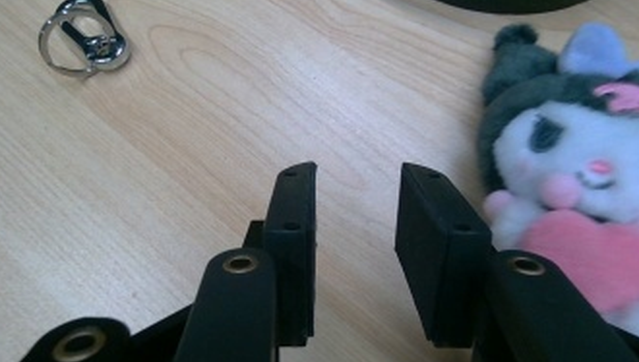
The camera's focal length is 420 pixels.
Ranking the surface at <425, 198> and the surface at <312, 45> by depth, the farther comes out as the surface at <312, 45>.
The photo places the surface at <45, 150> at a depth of 0.173m.
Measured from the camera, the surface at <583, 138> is 0.116m away.
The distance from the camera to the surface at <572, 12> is 0.190m.
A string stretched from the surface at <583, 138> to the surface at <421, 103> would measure 0.069m.
